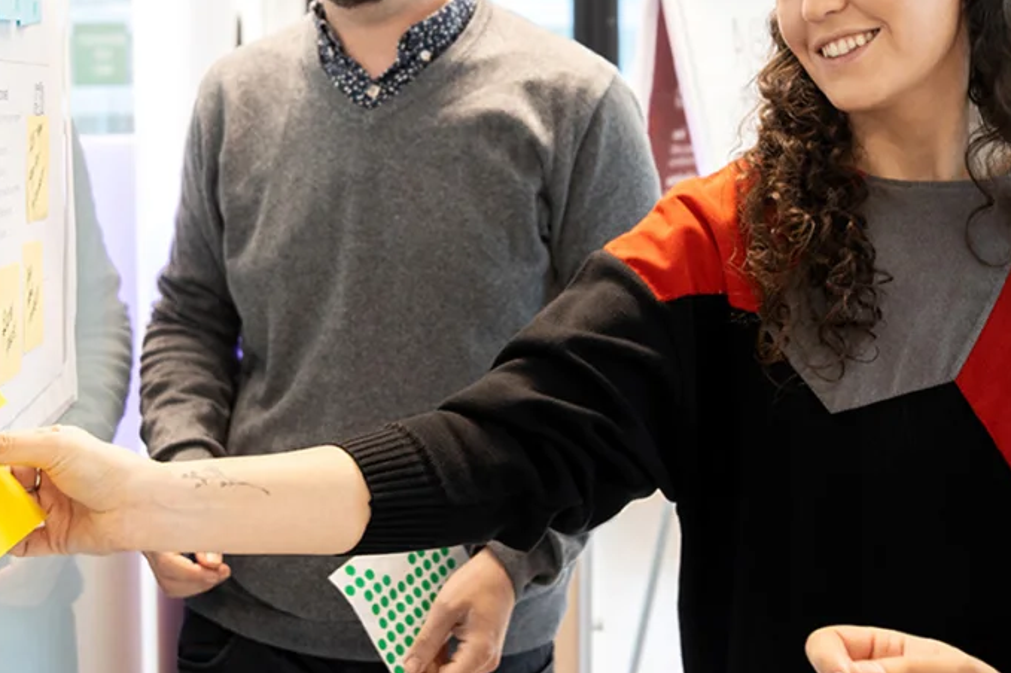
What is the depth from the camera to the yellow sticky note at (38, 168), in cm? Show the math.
Opposite edges: (38, 114), (36, 221)
Physical span parallel to the image plane ≈ 8.6 cm
Span in the image = √((38 - 36)² + (221 - 114)²) = 107 px
Focal length ≈ 1490 px
Distance from the camera = focal length × physical span / span in the image = 1490 × 8.6 / 107 = 119.8 cm
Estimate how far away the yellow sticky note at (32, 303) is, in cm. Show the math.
Opposite edges: (33, 240), (33, 350)
Physical span parallel to the image plane ≈ 8.7 cm
Span in the image = 350 - 240 = 110 px
Distance from the camera = focal length × physical span / span in the image = 1490 × 8.7 / 110 = 117.8 cm
